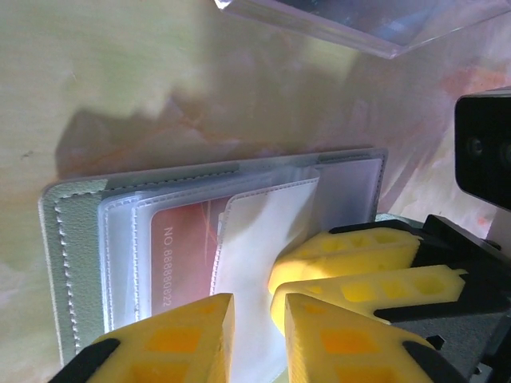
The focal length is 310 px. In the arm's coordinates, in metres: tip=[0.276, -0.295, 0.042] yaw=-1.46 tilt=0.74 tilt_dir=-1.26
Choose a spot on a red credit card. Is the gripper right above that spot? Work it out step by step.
Red credit card: pixel (181, 255)
Where the gripper would land: (219, 259)
Gap right in the picture ~ -0.014 m
Gap up in the picture ~ 0.008 m
Picture right, in the arm's axes = (cos(yaw), sin(yaw)) = (cos(-1.46), sin(-1.46)) = (0.111, -0.994)
Picture up, in the arm's axes = (-sin(yaw), cos(yaw)) = (0.994, 0.111)
Move = gap right * picture right + gap up * picture up = -0.014 * (0.111, -0.994) + 0.008 * (0.994, 0.111) = (0.006, 0.015) m
New position = tip + move = (0.276, -0.295) + (0.006, 0.015) = (0.282, -0.280) m
Distance to move = sqrt(0.006**2 + 0.015**2) = 0.016 m
Lined up (within 0.02 m)? 0.016 < 0.02, so yes
